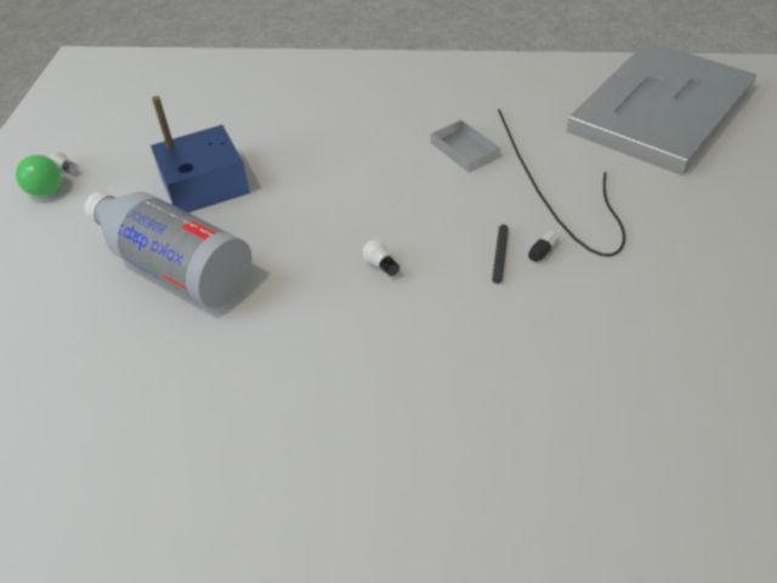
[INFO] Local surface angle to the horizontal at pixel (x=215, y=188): 90 degrees
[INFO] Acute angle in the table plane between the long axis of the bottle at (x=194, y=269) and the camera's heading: 53 degrees
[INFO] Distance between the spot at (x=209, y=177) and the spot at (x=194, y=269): 146 mm
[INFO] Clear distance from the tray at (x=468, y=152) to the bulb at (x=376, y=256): 144 mm
